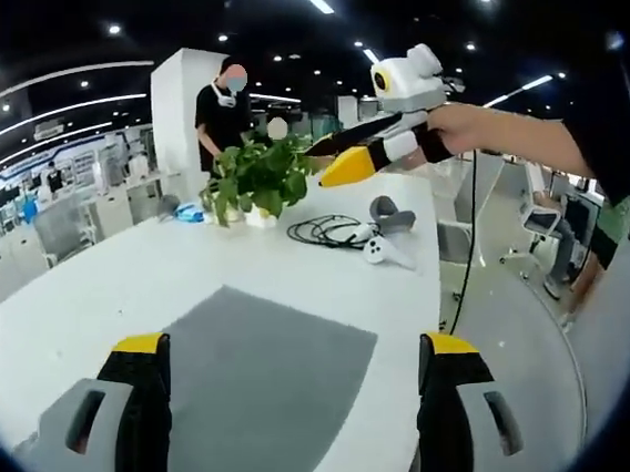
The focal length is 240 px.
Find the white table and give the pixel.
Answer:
(91, 294)

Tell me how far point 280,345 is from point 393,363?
0.18m

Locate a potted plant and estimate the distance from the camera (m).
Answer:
(252, 177), 0.660 m

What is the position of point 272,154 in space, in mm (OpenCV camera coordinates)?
(-123, -237, 648)

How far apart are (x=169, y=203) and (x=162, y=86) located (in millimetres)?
3267

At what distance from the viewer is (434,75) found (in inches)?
7.88

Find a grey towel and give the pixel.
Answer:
[268, 370]

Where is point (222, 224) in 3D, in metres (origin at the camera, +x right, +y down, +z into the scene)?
(-0.290, -0.036, 0.698)

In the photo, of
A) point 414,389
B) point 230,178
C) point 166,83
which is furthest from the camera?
point 166,83

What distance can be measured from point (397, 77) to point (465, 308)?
5.639ft

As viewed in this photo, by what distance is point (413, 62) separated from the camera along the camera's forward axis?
0.18 m

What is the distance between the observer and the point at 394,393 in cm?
25.1

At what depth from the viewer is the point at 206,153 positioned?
1.46m

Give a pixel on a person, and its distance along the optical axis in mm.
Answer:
(222,110), 1440 mm

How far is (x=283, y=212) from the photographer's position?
91.5 cm

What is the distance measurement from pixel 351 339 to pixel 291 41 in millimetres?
4231

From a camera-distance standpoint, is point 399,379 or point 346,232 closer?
point 399,379

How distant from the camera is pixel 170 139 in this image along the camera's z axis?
109.41 inches

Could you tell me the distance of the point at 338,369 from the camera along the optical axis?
0.30 metres

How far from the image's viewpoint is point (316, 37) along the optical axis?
2.79 metres

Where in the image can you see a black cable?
(328, 229)

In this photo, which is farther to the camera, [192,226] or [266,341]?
[192,226]
